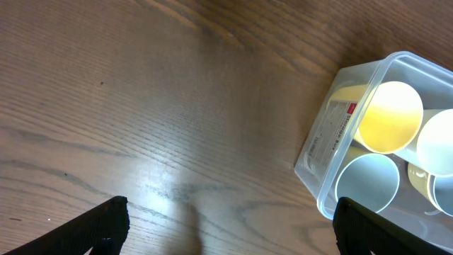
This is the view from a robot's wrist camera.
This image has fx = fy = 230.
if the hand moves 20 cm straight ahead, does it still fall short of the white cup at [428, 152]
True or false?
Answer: false
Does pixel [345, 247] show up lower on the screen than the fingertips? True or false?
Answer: true
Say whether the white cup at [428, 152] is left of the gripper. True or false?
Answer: false
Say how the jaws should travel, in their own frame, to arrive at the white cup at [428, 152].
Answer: right by 22.3 cm, down by 6.3 cm and forward by 14.5 cm
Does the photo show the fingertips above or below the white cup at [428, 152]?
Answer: below
